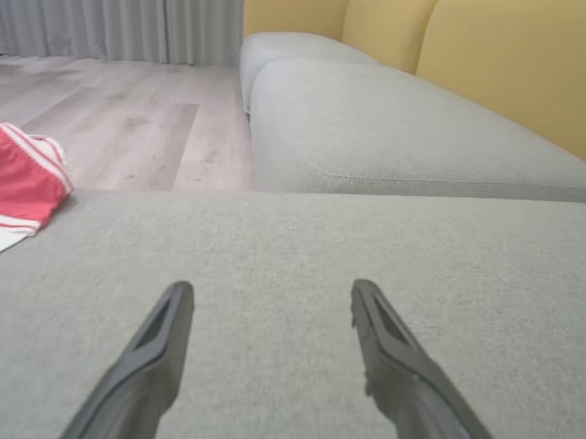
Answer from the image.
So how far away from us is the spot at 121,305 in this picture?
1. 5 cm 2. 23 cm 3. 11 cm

2

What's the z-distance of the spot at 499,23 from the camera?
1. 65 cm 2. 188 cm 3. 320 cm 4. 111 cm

4

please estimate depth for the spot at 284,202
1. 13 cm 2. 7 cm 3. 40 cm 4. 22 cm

3

